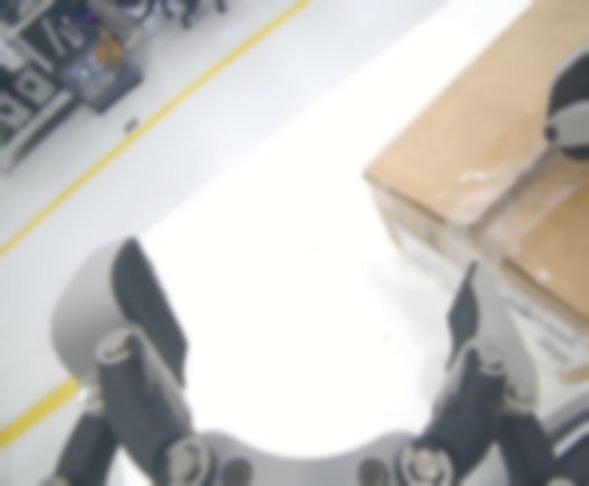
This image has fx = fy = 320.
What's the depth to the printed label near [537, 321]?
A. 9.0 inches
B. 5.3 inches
A

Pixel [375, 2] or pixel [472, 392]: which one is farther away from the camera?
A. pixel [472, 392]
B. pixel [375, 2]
B

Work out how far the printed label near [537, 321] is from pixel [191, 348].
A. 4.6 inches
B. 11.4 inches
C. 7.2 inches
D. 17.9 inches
D

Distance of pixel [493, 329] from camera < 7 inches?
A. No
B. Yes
B

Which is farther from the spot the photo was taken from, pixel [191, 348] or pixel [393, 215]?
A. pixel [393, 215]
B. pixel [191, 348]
B

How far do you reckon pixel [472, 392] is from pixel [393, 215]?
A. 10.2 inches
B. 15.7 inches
A

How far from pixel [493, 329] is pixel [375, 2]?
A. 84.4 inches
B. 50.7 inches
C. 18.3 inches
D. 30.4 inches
A

